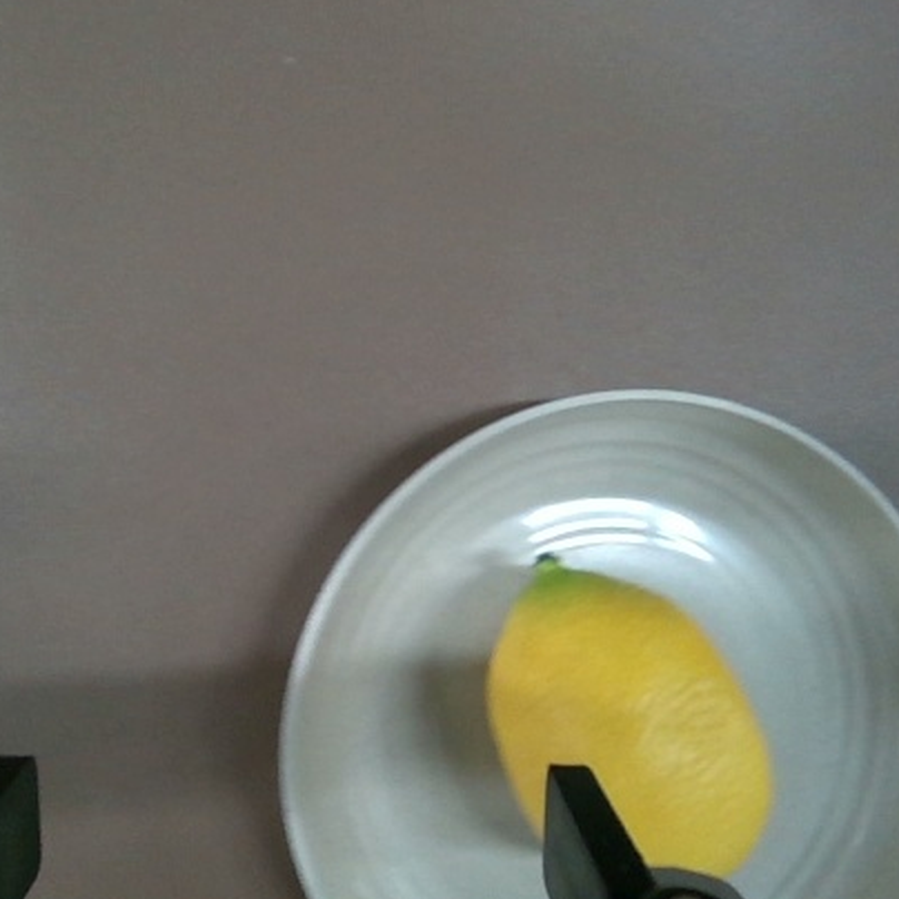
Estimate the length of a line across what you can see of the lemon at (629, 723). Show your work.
Actual size ≈ 6.9 cm
Edge pixels: (487, 676), (770, 770)
Size in pixels = √((770 - 487)² + (770 - 676)²) = 298 px
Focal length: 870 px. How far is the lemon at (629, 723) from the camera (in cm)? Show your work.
Depth = focal length · actual size / size in pixels = 870 · 6.9 / 298 = 20.1 cm
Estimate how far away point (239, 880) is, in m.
0.252
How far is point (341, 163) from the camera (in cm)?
25.2
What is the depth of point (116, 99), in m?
0.245
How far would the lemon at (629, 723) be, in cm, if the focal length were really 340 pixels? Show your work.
Depth = focal length · actual size / size in pixels = 340 · 6.9 / 298 = 7.9 cm
